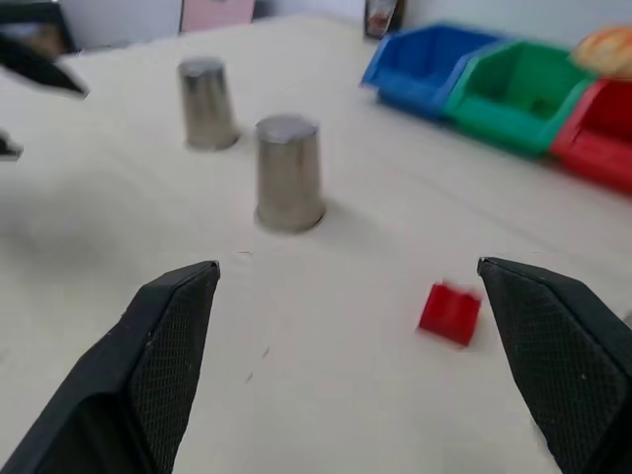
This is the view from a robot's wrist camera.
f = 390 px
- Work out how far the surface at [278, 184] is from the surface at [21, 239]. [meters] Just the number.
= 0.208
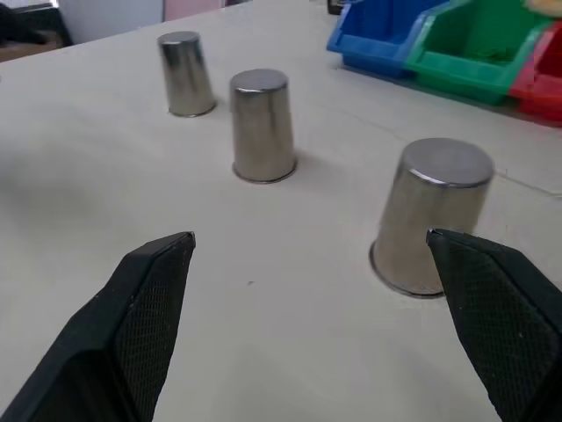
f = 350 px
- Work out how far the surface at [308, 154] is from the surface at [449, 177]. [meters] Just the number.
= 0.172
